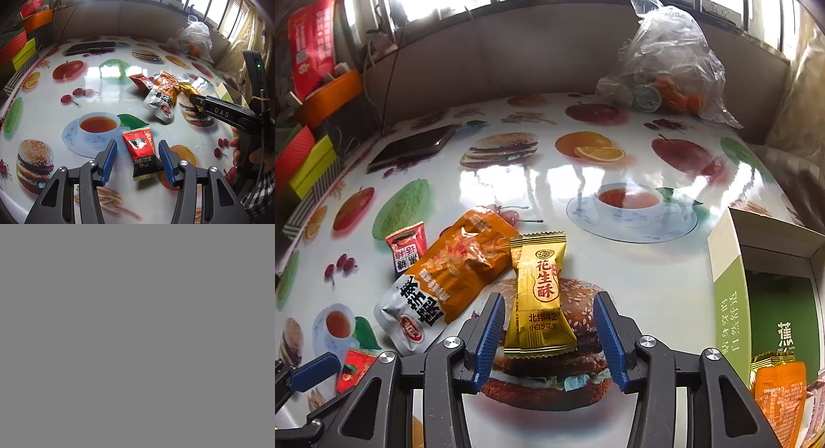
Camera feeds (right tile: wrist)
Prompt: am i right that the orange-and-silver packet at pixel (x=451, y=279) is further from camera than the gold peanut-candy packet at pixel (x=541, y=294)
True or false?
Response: true

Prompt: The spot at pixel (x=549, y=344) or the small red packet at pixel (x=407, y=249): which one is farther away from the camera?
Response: the small red packet at pixel (x=407, y=249)

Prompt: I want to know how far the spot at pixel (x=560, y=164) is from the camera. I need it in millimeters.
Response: approx. 226 millimeters

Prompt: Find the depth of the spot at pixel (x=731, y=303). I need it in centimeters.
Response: approx. 9 centimeters

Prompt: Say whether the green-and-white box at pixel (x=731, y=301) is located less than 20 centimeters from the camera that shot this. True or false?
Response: true

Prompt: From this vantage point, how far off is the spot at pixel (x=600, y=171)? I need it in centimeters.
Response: approx. 21 centimeters

